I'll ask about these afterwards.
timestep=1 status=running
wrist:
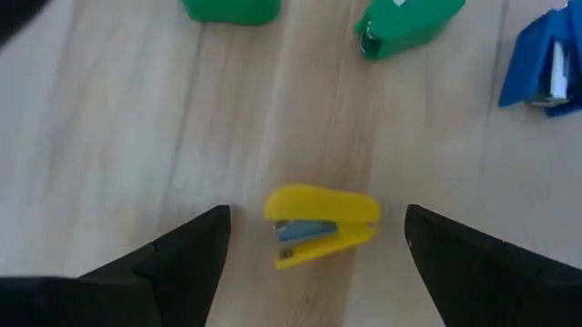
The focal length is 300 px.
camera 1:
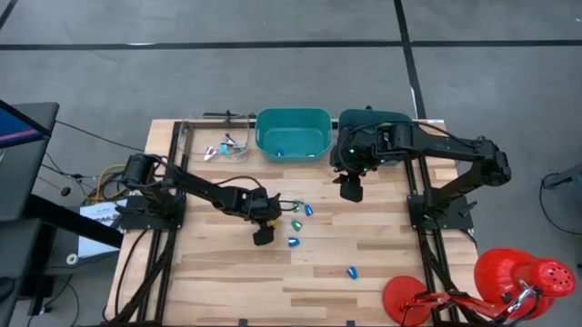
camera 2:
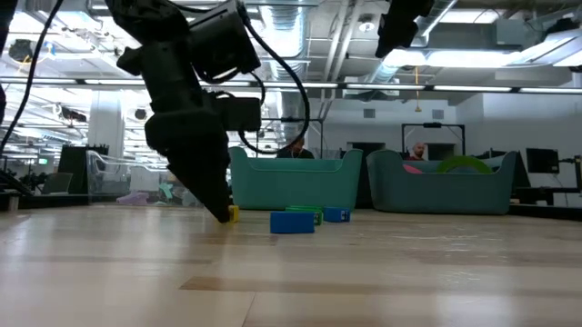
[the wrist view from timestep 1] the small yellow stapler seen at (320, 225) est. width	1.0 inches
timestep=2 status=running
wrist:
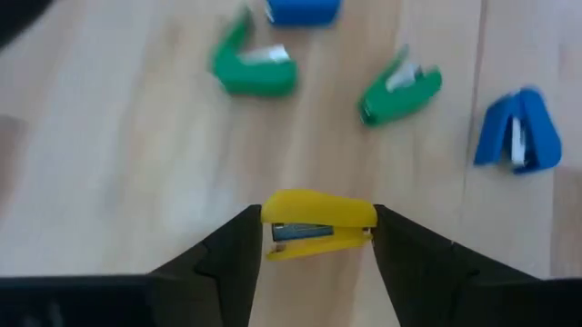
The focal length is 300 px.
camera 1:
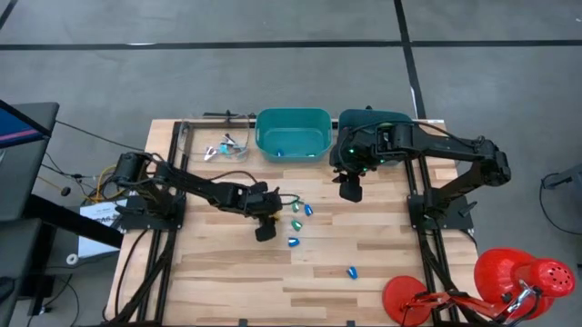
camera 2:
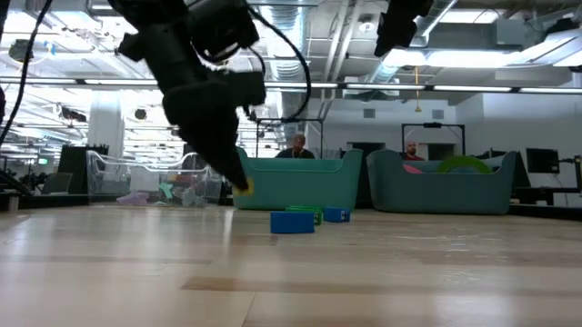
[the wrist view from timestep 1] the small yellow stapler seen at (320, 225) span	1.4 inches
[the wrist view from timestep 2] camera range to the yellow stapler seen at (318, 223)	3.9 inches
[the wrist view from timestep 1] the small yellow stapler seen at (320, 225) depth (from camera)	3.9 inches
